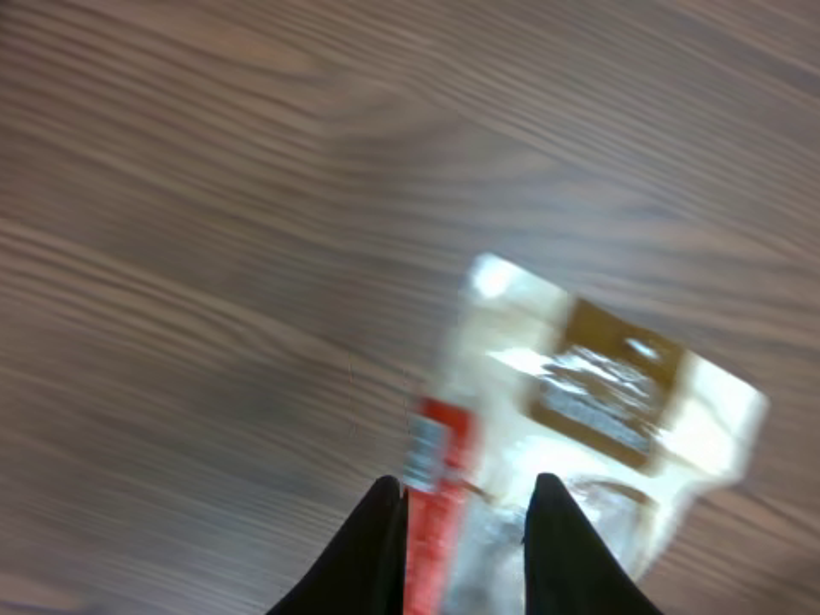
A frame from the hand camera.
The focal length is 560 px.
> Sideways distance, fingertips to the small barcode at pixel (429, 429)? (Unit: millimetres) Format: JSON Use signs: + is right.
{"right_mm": -14}
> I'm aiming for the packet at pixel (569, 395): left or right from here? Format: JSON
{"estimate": "right"}
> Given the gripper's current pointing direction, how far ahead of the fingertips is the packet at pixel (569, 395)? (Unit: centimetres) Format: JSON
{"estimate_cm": 14.5}
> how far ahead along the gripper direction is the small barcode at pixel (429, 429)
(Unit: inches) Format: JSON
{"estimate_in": 5.6}
